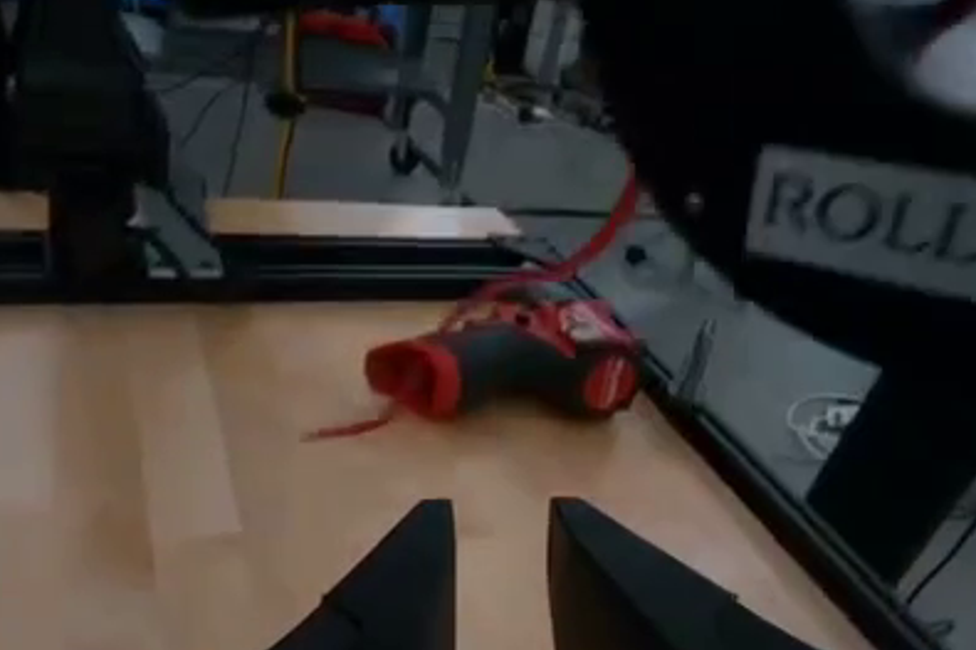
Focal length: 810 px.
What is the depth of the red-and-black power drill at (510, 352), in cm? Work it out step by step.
Physical span ≈ 17.0 cm
Edges: (369, 352), (638, 352)
Span in pixels = 638 - 369 = 269 px
Depth = focal length · physical span / span in pixels = 810 · 17.0 / 269 = 51.2 cm
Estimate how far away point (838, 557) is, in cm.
43.7
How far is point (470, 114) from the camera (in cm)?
260.3
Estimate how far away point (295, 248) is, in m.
0.625
